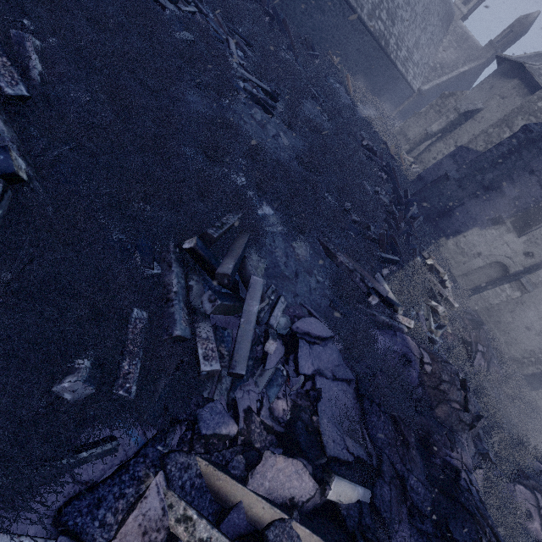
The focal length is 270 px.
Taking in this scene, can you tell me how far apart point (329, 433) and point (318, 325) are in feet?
4.77

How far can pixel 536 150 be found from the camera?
34.4ft

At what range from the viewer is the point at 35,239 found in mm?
2363

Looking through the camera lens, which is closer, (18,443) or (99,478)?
(18,443)

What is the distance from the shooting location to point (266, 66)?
8047 millimetres

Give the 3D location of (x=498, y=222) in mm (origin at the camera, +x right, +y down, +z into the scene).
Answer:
(9977, -2137, 11891)

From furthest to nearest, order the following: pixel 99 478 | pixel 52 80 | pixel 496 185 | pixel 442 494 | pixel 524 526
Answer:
pixel 496 185, pixel 524 526, pixel 442 494, pixel 52 80, pixel 99 478

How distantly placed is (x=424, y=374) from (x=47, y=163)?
680 cm

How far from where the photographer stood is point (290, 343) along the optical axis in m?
3.95

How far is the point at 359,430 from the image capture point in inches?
151

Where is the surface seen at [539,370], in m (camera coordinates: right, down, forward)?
(11.71, 4.33, 11.80)

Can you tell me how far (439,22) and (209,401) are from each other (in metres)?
37.6

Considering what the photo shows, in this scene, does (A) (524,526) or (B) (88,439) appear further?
(A) (524,526)

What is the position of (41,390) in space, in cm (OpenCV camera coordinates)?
(-162, 85, 192)

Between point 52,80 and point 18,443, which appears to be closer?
point 18,443

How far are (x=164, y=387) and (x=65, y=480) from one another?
838mm

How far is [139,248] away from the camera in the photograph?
3.10 meters

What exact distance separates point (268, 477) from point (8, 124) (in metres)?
4.17

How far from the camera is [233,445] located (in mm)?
2814

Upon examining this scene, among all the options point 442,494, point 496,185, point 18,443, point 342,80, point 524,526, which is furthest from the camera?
point 342,80

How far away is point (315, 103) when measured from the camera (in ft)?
37.5

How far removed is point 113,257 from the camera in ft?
8.80

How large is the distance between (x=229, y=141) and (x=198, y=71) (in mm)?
1929
